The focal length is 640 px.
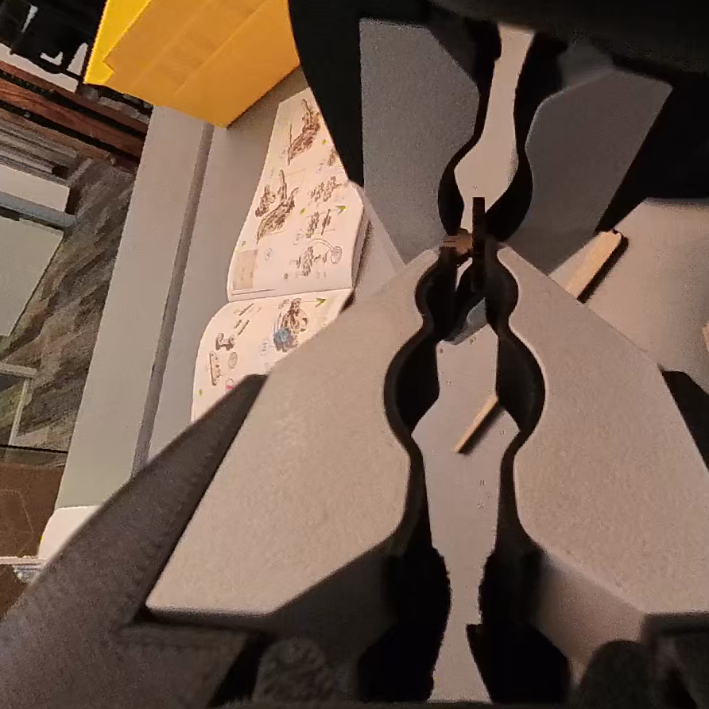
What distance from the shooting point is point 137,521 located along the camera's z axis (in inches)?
3.21

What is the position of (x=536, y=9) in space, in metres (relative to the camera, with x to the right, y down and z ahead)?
(0.013, -0.025, 0.042)

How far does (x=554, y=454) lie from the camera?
80mm

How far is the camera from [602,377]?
0.09 metres

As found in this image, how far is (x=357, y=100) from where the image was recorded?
132 mm

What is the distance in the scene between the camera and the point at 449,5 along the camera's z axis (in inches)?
1.81

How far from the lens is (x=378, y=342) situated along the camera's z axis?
0.340 ft

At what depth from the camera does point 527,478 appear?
77 millimetres

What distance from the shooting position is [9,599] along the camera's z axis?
2.63 metres

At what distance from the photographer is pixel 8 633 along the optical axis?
73 mm
